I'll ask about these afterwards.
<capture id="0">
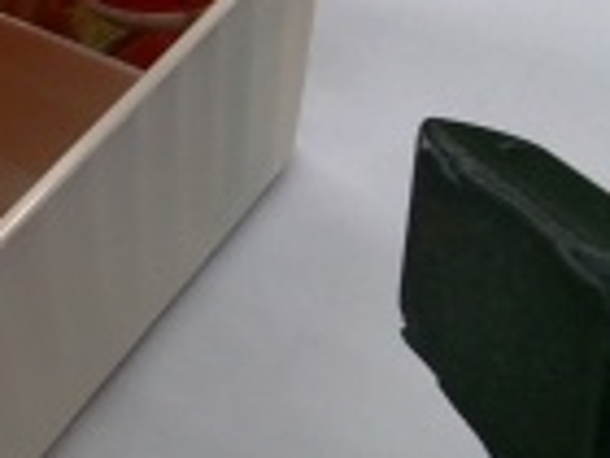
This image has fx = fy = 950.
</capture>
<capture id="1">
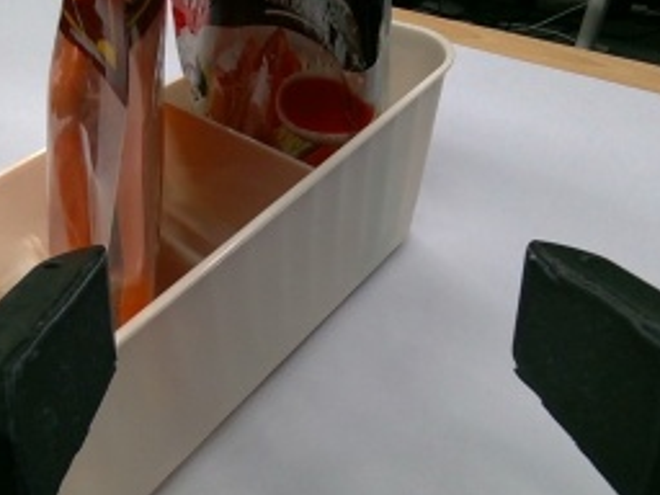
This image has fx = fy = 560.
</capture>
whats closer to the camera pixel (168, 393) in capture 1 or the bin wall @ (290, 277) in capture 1 Pixel (168, 393) in capture 1
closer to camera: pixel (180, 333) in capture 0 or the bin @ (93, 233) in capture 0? The bin @ (93, 233) in capture 0
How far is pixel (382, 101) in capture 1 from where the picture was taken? 0.191 m
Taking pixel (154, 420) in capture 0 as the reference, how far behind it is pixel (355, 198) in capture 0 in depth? 0.049 m
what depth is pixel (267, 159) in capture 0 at 0.259 m
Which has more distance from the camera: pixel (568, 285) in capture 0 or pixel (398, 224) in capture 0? Pixel (398, 224) in capture 0
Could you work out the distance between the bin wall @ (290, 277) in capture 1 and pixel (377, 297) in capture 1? 0.074 m
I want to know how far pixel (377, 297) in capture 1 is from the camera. 0.246 m
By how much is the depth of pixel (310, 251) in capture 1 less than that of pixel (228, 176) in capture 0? 0.052 m
